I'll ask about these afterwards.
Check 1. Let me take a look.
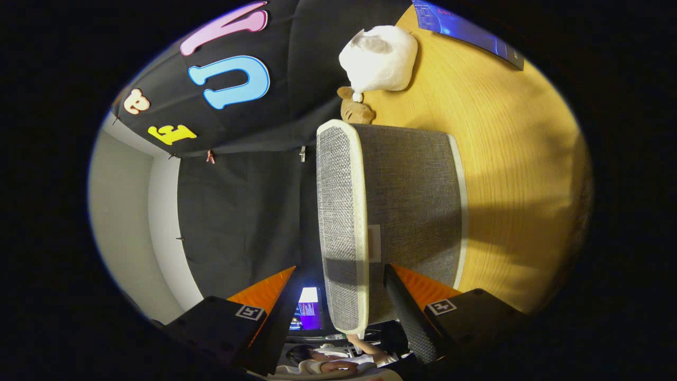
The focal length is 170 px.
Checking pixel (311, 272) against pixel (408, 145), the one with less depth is pixel (408, 145).
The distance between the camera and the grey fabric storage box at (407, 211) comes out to 16.0 cm.
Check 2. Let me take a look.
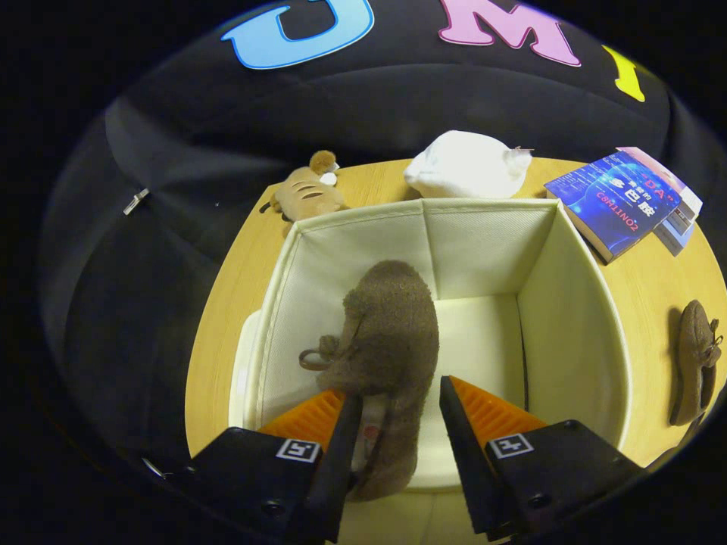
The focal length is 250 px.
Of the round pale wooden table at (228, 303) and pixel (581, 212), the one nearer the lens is pixel (581, 212).
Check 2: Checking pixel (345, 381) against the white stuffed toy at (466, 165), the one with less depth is pixel (345, 381).
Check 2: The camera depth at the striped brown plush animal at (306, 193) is 40.3 cm.
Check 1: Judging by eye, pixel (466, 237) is 17.7 cm from the camera.
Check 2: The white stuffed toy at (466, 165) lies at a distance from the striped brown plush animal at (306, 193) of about 26.4 cm.
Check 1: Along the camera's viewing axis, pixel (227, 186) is 104.9 cm out.
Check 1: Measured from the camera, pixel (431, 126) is 23.4 cm away.
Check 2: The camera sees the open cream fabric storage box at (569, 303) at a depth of 12.2 cm.
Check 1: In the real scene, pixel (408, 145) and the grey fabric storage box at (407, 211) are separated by 8.1 cm, point to point.
